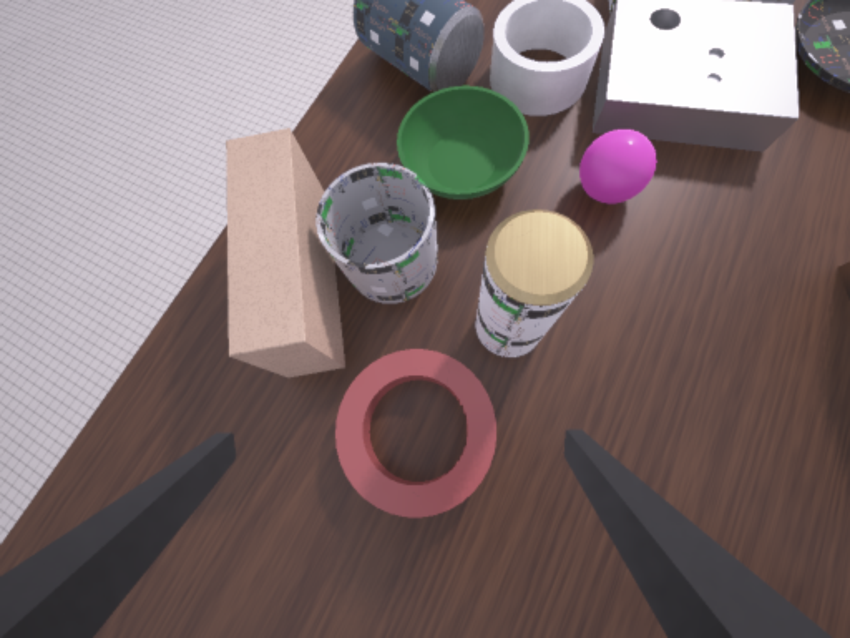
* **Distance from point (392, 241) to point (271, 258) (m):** 0.12m
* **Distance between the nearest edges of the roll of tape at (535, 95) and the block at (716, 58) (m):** 0.01m
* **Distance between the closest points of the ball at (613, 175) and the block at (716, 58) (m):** 0.03m
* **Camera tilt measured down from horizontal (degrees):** 72 degrees
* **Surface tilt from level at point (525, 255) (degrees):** 0 degrees
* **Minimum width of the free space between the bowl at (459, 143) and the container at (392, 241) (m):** 0.02m
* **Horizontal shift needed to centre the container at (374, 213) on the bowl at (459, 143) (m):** 0.12m
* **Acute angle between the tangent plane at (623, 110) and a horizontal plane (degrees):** 89 degrees
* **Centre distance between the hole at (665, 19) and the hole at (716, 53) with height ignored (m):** 0.06m
